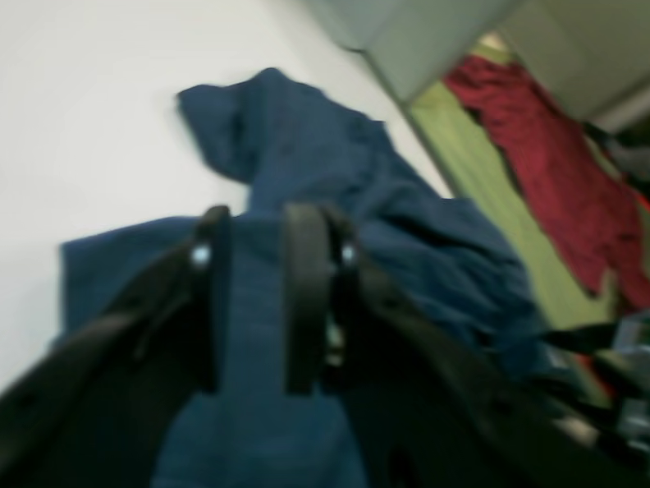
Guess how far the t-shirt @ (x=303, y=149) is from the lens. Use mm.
It's about 412 mm away.
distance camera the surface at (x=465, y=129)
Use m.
It's 0.748 m away.
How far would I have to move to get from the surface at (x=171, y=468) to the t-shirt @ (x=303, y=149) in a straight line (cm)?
Around 28.8 cm.
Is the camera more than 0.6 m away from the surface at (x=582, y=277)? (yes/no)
yes
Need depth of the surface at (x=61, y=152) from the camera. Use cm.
Close to 27.4 cm.
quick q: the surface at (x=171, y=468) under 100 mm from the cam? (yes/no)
no
